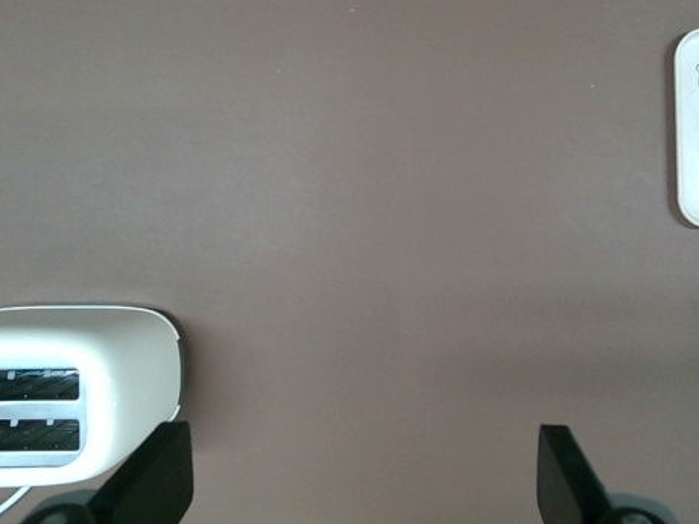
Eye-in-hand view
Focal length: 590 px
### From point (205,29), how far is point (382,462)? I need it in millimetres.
517 mm

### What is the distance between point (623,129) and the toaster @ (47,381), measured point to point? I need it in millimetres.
632 mm

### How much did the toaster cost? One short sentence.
The photo can't tell me its price.

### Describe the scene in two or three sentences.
A plain brownish-grey surface fills most of the view, with a white two-slot toaster partly visible at the lower left. Part of a white object with rounded corners shows at the upper right edge. Two black gripper fingers reach in from the bottom.

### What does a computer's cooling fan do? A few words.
Moves heat away from components

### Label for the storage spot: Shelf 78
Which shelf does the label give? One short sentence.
The label gives shelf 78.

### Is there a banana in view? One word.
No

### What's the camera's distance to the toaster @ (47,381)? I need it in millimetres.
548 mm

